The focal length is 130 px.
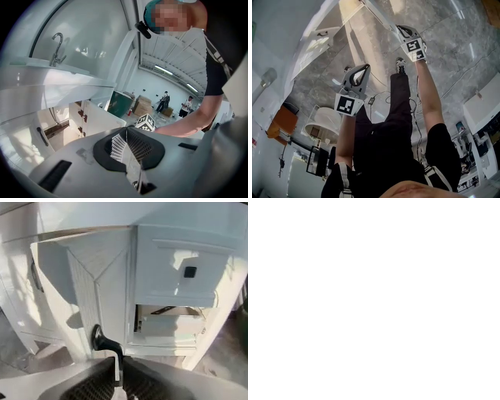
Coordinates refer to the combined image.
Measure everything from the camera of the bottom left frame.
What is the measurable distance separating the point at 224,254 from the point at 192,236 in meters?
0.10

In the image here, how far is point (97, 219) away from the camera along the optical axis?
0.833 ft

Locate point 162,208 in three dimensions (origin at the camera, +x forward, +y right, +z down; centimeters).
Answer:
(22.4, 8.3, -19.8)

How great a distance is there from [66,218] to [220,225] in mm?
369

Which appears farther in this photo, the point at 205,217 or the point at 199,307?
the point at 199,307

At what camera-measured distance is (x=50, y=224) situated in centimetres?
26.7

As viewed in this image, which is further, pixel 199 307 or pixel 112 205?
pixel 199 307

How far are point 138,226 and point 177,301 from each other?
0.745 feet

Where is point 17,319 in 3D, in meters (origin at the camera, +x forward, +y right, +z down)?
(0.508, -0.525, 0.100)

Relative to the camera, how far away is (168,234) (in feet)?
0.83

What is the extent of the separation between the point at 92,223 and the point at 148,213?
0.433 feet

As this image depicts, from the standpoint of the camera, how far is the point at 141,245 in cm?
27.6

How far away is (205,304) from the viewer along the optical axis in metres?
0.34

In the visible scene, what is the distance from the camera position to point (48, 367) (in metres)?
0.63

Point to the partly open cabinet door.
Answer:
[97,275]

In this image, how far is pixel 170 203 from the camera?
8.48 inches

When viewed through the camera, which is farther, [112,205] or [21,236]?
[21,236]

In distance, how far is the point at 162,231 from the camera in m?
0.25
